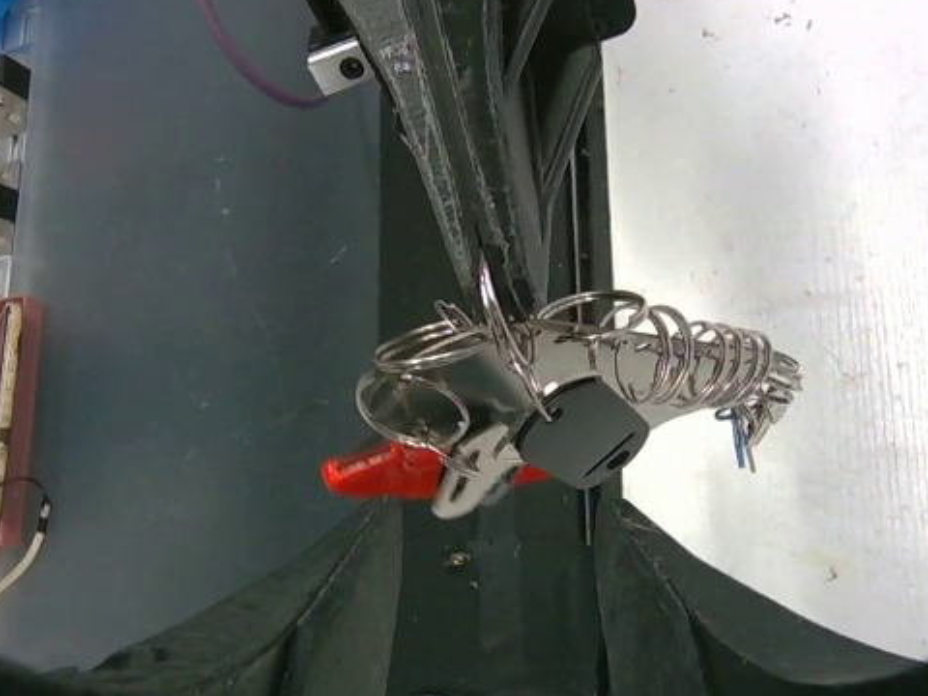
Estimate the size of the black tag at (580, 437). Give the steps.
True size ≈ 2.0 cm
Opposite edges: (551, 473), (617, 395)
Apparent size = √((617 - 551)² + (473 - 395)²) = 102 px
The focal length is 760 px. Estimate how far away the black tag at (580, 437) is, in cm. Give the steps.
Depth = focal length × true size / apparent size = 760 × 2.0 / 102 = 14.9 cm
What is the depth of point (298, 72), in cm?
57.0
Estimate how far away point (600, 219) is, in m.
0.46
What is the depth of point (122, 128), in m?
0.64
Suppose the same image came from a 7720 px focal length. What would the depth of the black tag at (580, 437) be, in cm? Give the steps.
Depth = focal length × true size / apparent size = 7720 × 2.0 / 102 = 151.4 cm
